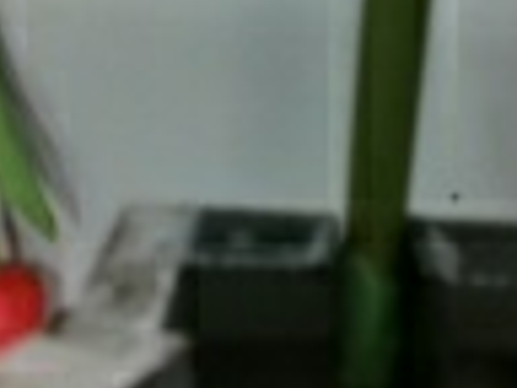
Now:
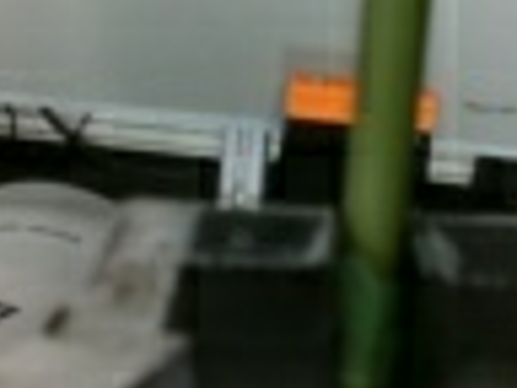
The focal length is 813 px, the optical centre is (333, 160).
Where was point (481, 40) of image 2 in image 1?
out of view
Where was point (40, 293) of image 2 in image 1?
out of view
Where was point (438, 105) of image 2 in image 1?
out of view
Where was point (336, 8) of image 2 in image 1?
out of view
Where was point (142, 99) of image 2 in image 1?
out of view
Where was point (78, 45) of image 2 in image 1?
out of view
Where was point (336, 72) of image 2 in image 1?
out of view
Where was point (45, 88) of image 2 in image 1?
out of view
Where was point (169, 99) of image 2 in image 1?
out of view
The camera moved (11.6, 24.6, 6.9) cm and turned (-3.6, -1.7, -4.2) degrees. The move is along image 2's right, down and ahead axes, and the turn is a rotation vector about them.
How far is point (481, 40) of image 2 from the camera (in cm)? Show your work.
Same point in image 1: out of view, so can't triangulate
Depth by eye ≈ 31.7 cm
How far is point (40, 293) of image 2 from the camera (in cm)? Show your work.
Same point in image 1: out of view, so can't triangulate
Depth by eye ≈ 38.9 cm
